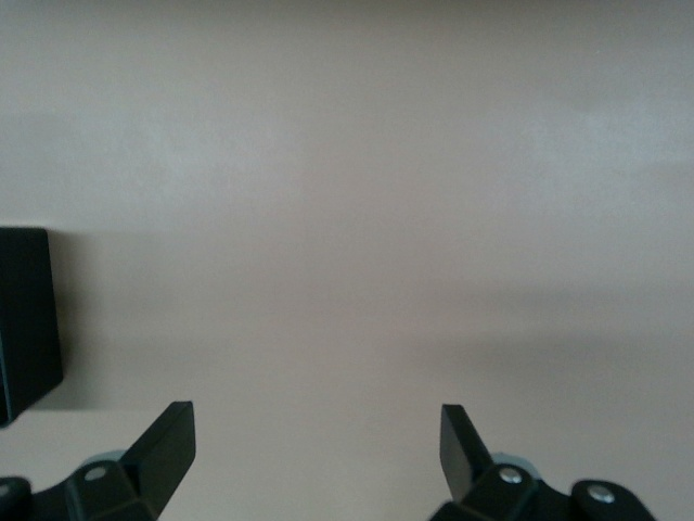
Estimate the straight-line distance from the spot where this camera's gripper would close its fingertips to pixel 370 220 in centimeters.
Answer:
39.9

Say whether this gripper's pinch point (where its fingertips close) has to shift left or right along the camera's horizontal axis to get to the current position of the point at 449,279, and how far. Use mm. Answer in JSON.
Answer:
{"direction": "right", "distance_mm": 142}

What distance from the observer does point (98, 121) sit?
53.5 cm

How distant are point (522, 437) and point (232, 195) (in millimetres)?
511

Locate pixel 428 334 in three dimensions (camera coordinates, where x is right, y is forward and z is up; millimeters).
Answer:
(106, 561, -97)

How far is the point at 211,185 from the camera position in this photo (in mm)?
543

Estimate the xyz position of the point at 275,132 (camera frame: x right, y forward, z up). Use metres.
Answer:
(-0.094, 0.533, 0.164)

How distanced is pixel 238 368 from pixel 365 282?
21.1 centimetres

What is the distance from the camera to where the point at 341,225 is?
546 millimetres

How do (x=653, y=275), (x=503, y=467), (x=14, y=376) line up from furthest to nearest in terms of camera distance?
(x=653, y=275), (x=14, y=376), (x=503, y=467)

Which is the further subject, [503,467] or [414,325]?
[414,325]

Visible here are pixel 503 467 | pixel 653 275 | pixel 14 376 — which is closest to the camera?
pixel 503 467

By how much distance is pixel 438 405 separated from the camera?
57.3 cm

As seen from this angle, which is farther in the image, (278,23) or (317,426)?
(317,426)

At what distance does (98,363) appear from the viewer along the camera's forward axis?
0.576m

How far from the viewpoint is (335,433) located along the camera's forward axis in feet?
1.907

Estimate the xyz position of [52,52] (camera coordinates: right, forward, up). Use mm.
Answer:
(-376, 526, 265)

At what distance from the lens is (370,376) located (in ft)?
1.870

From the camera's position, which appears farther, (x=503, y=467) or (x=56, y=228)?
(x=56, y=228)

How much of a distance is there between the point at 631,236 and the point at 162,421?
0.594 meters

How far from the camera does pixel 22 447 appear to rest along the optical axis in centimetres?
59.3

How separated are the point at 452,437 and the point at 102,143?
0.579 meters

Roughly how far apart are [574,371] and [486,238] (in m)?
0.220

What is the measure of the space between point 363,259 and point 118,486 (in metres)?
0.454

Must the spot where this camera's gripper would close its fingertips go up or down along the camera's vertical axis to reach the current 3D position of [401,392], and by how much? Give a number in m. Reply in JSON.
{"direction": "down", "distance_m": 0.118}

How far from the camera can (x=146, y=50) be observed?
52.3 centimetres

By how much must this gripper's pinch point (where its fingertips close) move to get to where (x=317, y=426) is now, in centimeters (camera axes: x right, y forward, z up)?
(-3.4, 41.7, -16.7)
